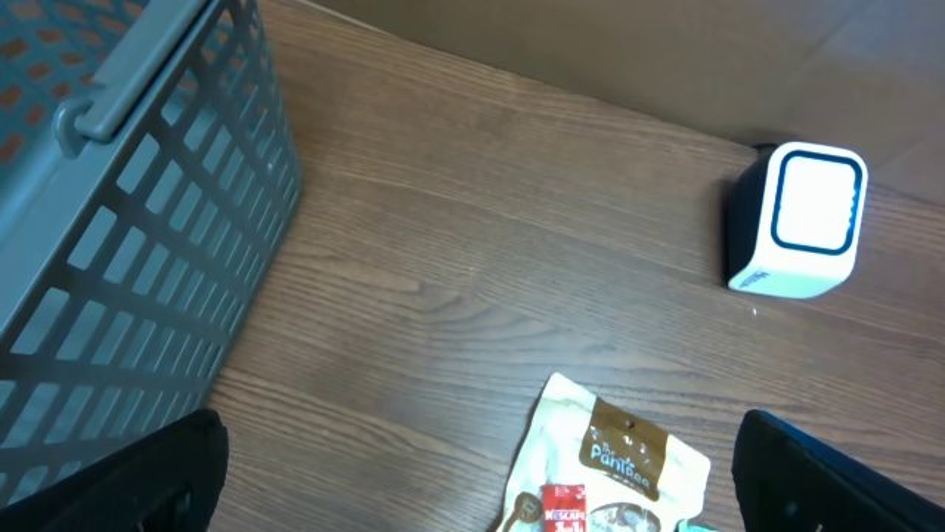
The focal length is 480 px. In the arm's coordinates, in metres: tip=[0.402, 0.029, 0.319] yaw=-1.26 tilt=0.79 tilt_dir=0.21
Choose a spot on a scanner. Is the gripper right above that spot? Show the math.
Scanner: pixel (805, 219)
Spot straight below the gripper: (433, 432)
Gap right in the picture ≈ 0.309 m
Gap up in the picture ≈ 0.174 m
Picture right, in the arm's axes = (cos(yaw), sin(yaw)) = (cos(-1.26), sin(-1.26)) = (0.306, -0.952)
Picture up, in the arm's axes = (-sin(yaw), cos(yaw)) = (0.952, 0.306)
Move = gap right × picture right + gap up × picture up = 0.309 × (0.306, -0.952) + 0.174 × (0.952, 0.306) = (0.260, -0.241) m
Target = tip + move = (0.402, 0.029) + (0.260, -0.241) = (0.662, -0.212) m
Length of the move = √(0.260² + (-0.241)²) = 0.355 m
Lined up (within 0.02 m)? 0.355 ≥ 0.02, so no
